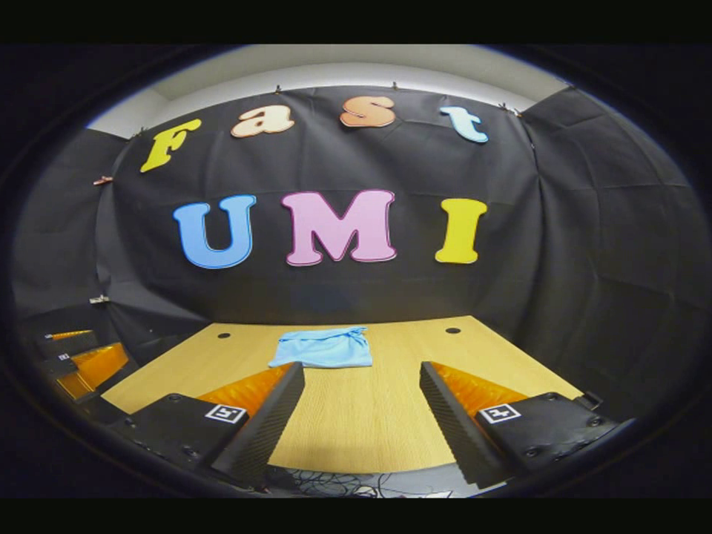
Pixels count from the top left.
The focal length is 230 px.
Seen from the camera, the spot at pixel (296, 422) lies at a depth of 0.337 metres.
The z-distance from the camera to the spot at pixel (417, 263) is 0.786 metres.
Measured from the camera, the farther of the spot at pixel (320, 379) and the shirt @ (322, 349) is the shirt @ (322, 349).
From the camera's viewpoint, the farther of the spot at pixel (408, 378) and the spot at pixel (322, 193) is the spot at pixel (322, 193).
The z-distance from the camera to the spot at pixel (337, 260) is 0.773 metres.
